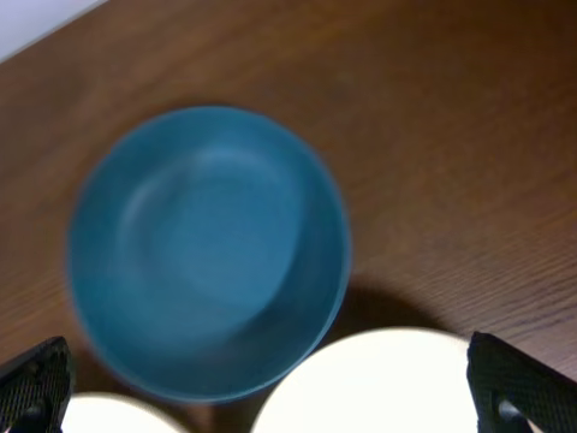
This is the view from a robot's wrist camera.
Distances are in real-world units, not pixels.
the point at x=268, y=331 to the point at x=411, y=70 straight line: 24 cm
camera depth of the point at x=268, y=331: 29 cm
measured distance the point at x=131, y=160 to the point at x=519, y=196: 29 cm
